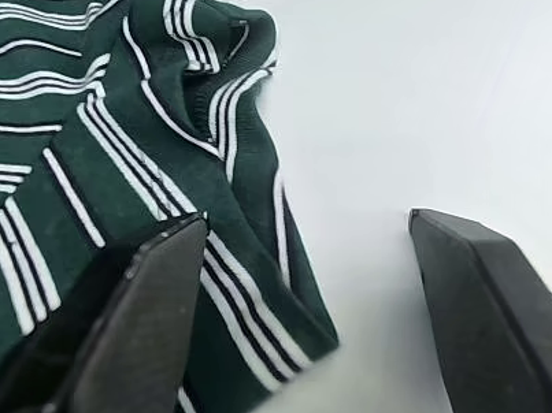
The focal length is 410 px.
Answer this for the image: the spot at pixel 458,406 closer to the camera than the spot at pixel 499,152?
yes
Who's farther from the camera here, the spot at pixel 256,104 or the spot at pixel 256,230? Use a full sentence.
Between the spot at pixel 256,104 and the spot at pixel 256,230, the object deeper in the scene is the spot at pixel 256,104.
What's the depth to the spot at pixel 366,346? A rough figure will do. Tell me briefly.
The spot at pixel 366,346 sits 91 millimeters from the camera.
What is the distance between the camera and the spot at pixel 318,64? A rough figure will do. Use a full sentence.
The spot at pixel 318,64 is at a depth of 134 millimeters.
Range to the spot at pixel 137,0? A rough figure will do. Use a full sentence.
Seen from the camera, the spot at pixel 137,0 lies at a depth of 148 millimeters.
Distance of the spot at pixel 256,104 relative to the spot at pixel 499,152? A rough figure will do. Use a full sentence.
The distance of the spot at pixel 499,152 from the spot at pixel 256,104 is about 71 millimeters.
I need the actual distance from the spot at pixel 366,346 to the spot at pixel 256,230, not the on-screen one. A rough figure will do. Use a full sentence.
The straight-line distance between the spot at pixel 366,346 and the spot at pixel 256,230 is 37 millimeters.
